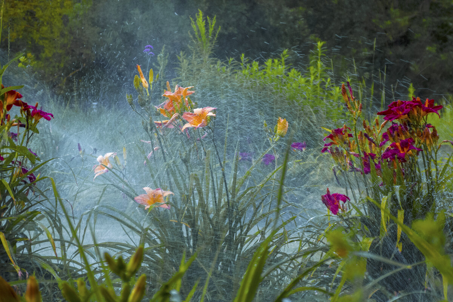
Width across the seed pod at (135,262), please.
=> Approximately 0.7 inches
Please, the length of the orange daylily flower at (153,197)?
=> Approximately 4.5 inches
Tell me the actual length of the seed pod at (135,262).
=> Approximately 2.0 inches
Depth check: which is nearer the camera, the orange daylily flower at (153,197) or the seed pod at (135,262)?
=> The seed pod
